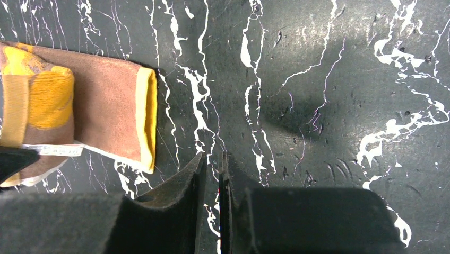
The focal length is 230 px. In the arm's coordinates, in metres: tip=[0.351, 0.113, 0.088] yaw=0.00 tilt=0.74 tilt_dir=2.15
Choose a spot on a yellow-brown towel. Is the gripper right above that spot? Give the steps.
Yellow-brown towel: pixel (114, 96)
Spot straight below the gripper: (250, 128)
Error right in the picture ~ -0.163 m
Error up in the picture ~ 0.021 m
Picture right, in the arm's axes = (cos(yaw), sin(yaw)) = (cos(0.00), sin(0.00)) = (1.000, 0.000)
Picture up, in the arm's axes = (-sin(yaw), cos(yaw)) = (0.000, 1.000)
Move = error right * picture right + error up * picture up = -0.163 * (1.000, 0.000) + 0.021 * (0.000, 1.000) = (-0.163, 0.021) m
Goal = tip + move = (0.351, 0.113) + (-0.163, 0.021) = (0.188, 0.134) m
Distance to move = sqrt((-0.163)**2 + 0.021**2) = 0.164 m
Lined up (within 0.02 m)? 0.164 >= 0.02, so no
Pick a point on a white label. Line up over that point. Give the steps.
White label: pixel (57, 150)
Spot straight below the gripper: (250, 128)
Error right in the picture ~ -0.192 m
Error up in the picture ~ -0.031 m
Picture right, in the arm's axes = (cos(yaw), sin(yaw)) = (cos(0.00), sin(0.00)) = (1.000, 0.000)
Picture up, in the arm's axes = (-sin(yaw), cos(yaw)) = (0.000, 1.000)
Move = error right * picture right + error up * picture up = -0.192 * (1.000, 0.000) + (-0.031) * (0.000, 1.000) = (-0.192, -0.031) m
Goal = tip + move = (0.351, 0.113) + (-0.192, -0.031) = (0.159, 0.082) m
Distance to move = sqrt((-0.192)**2 + (-0.031)**2) = 0.194 m
Lined up before moving (within 0.02 m)? 0.194 >= 0.02, so no
